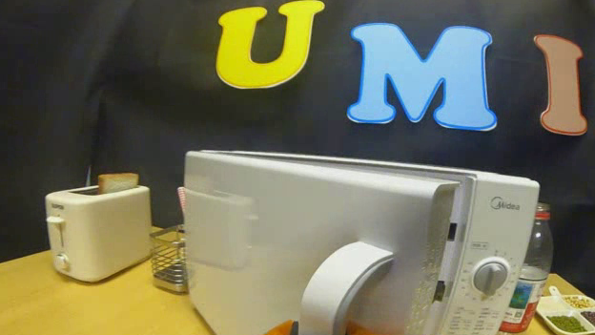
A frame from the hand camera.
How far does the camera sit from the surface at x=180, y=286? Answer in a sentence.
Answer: The distance between the lens and the surface at x=180, y=286 is 427 mm.
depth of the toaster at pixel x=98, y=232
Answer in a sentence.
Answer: The camera is separated from the toaster at pixel x=98, y=232 by 427 mm.
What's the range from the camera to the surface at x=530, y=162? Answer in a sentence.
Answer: From where the picture was taken, the surface at x=530, y=162 is about 547 mm away.
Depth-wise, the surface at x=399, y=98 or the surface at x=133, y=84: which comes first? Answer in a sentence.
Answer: Comparing the surface at x=399, y=98 with the surface at x=133, y=84, the nearer to the camera is the surface at x=399, y=98.
